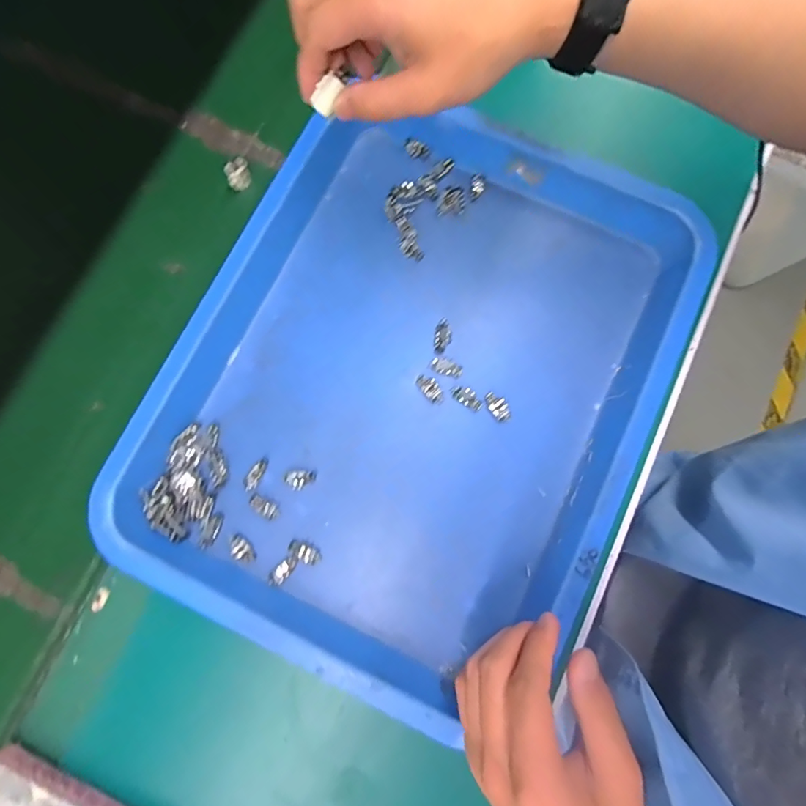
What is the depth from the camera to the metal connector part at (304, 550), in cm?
35.1
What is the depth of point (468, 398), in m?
0.36
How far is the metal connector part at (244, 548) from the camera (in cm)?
35.3
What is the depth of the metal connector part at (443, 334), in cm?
37.7
